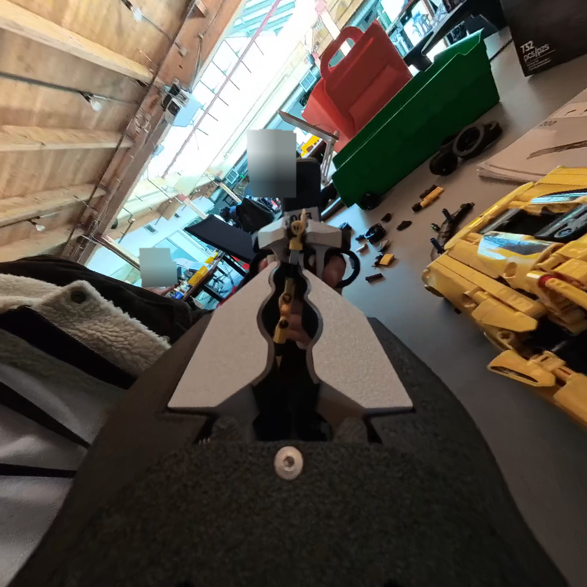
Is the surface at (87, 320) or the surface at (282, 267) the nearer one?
surface at (282, 267)

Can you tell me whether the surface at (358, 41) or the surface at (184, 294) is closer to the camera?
surface at (358, 41)

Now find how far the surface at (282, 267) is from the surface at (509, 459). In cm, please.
15.7

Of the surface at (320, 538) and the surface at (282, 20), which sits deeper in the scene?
surface at (282, 20)

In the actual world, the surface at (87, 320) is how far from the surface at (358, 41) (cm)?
109.5

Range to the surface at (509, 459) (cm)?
12.9

